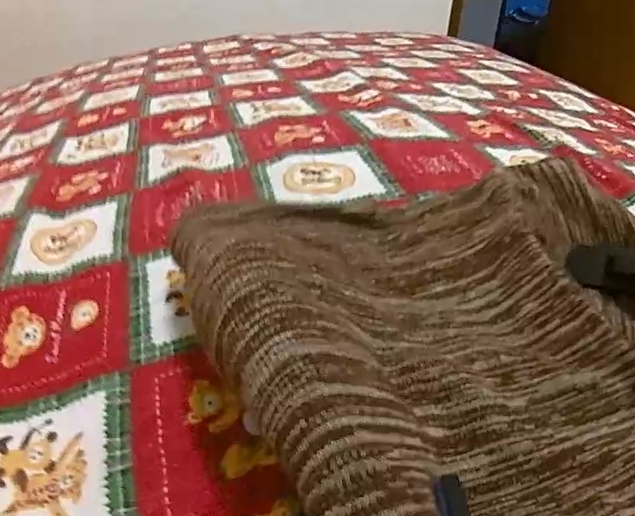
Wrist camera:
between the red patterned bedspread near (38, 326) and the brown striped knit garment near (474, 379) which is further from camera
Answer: red patterned bedspread
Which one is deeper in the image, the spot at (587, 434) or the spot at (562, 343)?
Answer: spot at (562, 343)
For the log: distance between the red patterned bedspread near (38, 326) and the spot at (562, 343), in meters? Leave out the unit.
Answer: 0.260
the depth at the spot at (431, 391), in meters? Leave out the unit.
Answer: 0.152
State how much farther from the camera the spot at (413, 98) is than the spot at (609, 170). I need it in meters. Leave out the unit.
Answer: 0.147
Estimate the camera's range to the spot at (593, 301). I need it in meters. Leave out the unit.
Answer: 0.176
